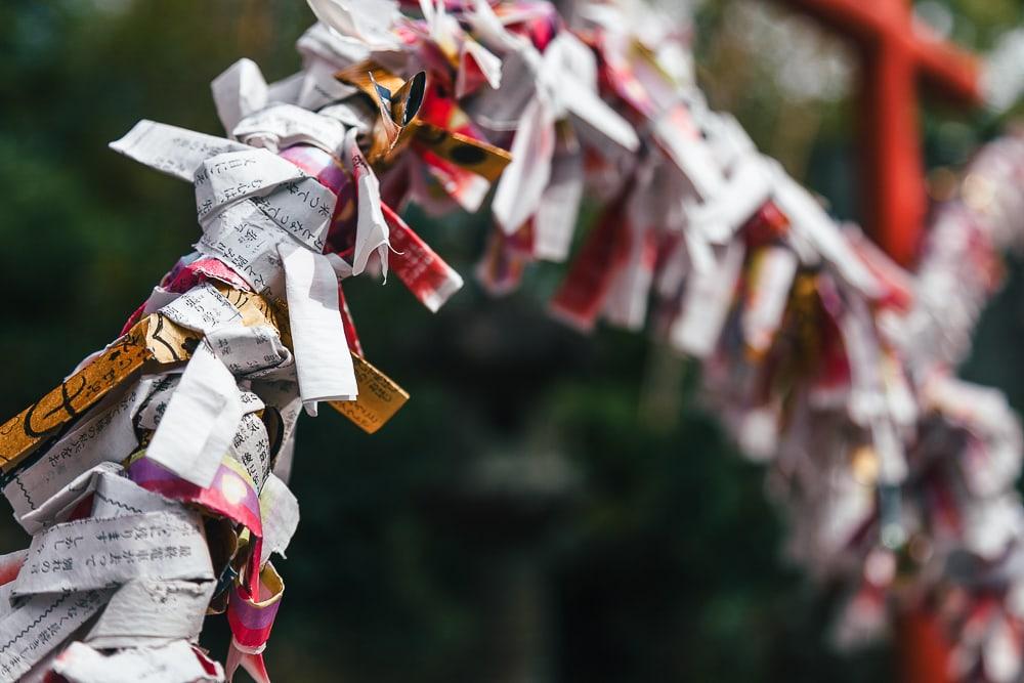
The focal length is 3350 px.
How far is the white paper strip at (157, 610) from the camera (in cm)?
72.5
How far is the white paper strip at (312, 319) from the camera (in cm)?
76.2
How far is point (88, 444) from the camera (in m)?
0.76
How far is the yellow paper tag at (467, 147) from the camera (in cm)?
83.8
